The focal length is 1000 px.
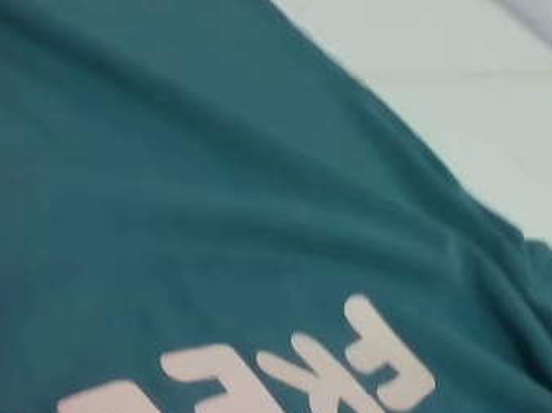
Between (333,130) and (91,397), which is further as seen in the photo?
(333,130)

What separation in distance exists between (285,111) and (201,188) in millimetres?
115

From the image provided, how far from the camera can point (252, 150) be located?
44.7cm

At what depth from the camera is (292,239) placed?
408 millimetres

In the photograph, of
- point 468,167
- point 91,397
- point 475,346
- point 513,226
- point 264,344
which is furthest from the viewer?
point 468,167

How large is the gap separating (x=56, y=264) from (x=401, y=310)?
14.5 centimetres

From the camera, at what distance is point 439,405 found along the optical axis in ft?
1.230

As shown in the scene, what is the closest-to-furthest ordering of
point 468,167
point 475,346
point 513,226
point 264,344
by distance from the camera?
point 264,344, point 475,346, point 513,226, point 468,167

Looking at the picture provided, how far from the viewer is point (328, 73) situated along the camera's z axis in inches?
22.07

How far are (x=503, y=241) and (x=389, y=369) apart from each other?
0.369 feet

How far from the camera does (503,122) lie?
0.646 meters

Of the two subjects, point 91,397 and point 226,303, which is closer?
point 91,397

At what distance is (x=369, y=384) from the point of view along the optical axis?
36.6cm

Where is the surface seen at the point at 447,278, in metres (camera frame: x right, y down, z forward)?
(0.074, 0.032, 0.434)

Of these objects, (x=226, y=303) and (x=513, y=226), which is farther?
(x=513, y=226)

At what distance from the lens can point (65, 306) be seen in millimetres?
327

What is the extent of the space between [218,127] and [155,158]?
0.139 feet

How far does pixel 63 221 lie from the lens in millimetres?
355

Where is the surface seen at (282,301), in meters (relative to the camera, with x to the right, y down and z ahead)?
(0.003, 0.036, 0.380)

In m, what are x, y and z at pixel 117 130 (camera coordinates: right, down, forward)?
(-0.065, -0.031, 0.420)

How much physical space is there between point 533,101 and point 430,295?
321 mm

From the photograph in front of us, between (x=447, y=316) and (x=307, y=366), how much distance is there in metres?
0.090

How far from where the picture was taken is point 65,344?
314 millimetres
